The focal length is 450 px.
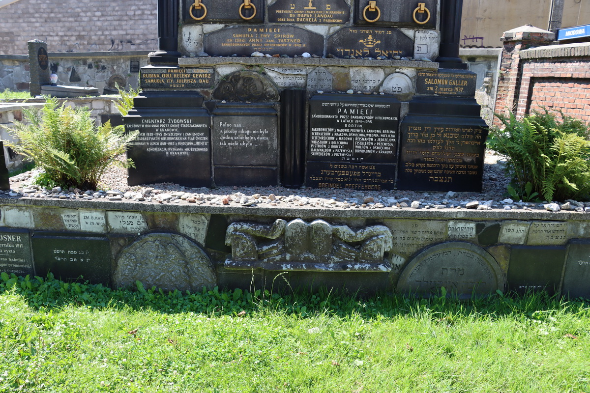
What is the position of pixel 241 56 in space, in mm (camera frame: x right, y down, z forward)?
(-589, -1536, 4891)

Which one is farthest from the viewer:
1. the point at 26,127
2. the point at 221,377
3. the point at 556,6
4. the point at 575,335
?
the point at 556,6

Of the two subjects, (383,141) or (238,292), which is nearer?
(238,292)

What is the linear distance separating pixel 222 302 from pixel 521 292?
2530 mm

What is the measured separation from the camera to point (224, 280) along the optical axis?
384 centimetres

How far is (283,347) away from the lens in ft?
9.93

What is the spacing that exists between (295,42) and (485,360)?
3608mm

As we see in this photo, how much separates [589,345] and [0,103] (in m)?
11.4

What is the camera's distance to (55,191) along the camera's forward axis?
13.4ft

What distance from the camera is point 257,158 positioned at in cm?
490

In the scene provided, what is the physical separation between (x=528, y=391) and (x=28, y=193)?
13.8 ft

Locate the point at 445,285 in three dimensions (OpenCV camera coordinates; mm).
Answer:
(1281, 754, 3799)

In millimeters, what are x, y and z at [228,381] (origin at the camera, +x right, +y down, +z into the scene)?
(-401, 1115, 2691)

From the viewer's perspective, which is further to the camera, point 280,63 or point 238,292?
point 280,63

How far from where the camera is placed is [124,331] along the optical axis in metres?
3.14

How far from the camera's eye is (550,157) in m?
4.00

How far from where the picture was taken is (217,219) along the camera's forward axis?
3758 millimetres

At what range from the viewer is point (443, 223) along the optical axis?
3.70 metres

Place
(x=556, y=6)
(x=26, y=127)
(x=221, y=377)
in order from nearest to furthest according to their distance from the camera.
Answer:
(x=221, y=377) < (x=26, y=127) < (x=556, y=6)

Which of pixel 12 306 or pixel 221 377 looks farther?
pixel 12 306

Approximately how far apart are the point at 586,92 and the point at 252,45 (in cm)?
566

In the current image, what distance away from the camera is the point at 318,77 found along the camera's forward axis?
4.81 metres

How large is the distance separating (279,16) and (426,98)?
1819 millimetres
